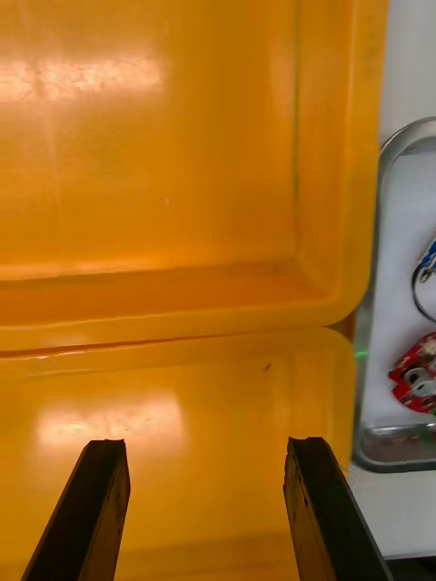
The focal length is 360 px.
Range to pixel column 188, row 285 (cm)? Just the number.
22.2
Between pixel column 241, row 406 and pixel column 331, row 53, which is nearer the lens?
pixel column 331, row 53
Estimate the extra distance from the camera to pixel column 380, row 372 compared with pixel column 323, row 258. Use cm. Just the number.
7.8
How far from the camera would you say pixel column 250, row 227 is (cm)? Just the number.
23.9
